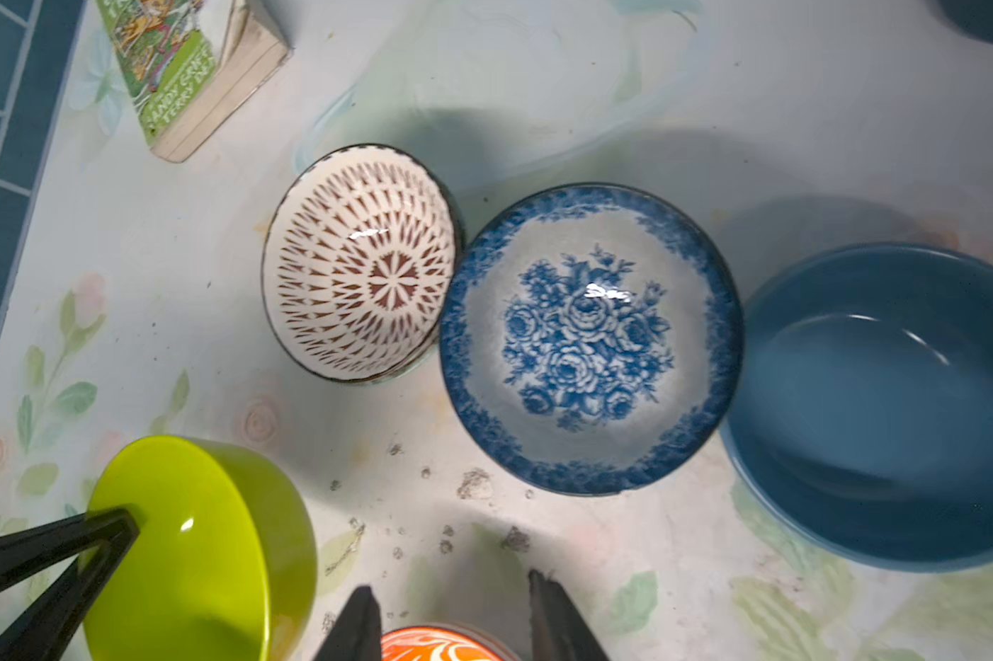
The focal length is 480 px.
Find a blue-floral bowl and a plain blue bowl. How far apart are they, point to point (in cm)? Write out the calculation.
Blue-floral bowl: pixel (591, 328), depth ≈ 23.2 cm
Plain blue bowl: pixel (912, 429), depth ≈ 20.5 cm
Gap in the image plane ≈ 13.6 cm
Depth gap = 23.2 − 20.5 = 2.7 cm
Distance = √(gap in the image plane² + depth gap²) = √(13.6² + 2.7²) = 13.9 cm
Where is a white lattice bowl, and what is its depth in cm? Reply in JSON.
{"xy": [364, 234], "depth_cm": 28.6}
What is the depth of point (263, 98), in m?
0.38
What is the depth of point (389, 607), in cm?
28.6
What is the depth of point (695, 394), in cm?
19.2
